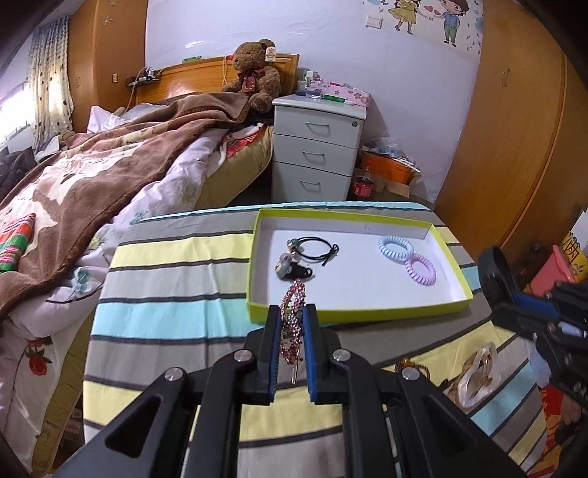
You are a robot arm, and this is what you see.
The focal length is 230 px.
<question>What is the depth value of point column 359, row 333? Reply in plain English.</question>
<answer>Estimated at 22.0cm.</answer>
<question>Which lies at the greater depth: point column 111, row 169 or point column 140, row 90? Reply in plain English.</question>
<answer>The farther one is point column 140, row 90.</answer>
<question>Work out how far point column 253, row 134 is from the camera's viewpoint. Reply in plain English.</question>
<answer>I'd estimate 90.7cm.</answer>
